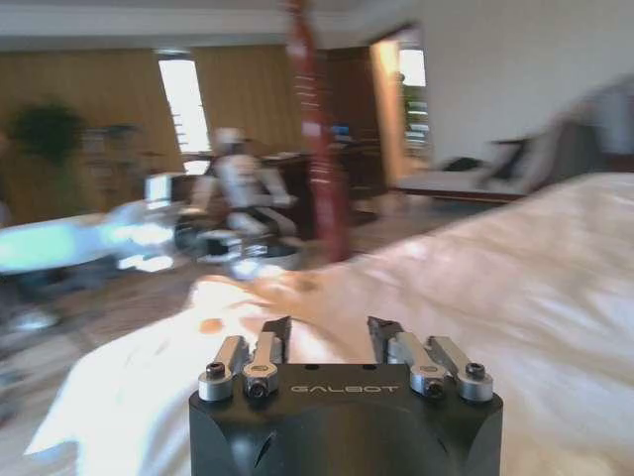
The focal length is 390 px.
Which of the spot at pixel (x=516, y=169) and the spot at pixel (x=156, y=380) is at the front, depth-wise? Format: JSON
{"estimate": "spot at pixel (x=156, y=380)"}
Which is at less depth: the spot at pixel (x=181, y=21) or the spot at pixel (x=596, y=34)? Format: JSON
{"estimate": "spot at pixel (x=596, y=34)"}
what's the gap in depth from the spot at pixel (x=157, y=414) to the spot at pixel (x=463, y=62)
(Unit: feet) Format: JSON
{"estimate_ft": 11.5}
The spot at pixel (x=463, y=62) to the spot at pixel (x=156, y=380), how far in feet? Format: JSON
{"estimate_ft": 14.4}
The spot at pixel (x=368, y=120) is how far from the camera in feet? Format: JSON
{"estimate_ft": 17.2}
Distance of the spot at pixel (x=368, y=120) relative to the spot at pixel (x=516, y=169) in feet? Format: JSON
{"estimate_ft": 8.4}
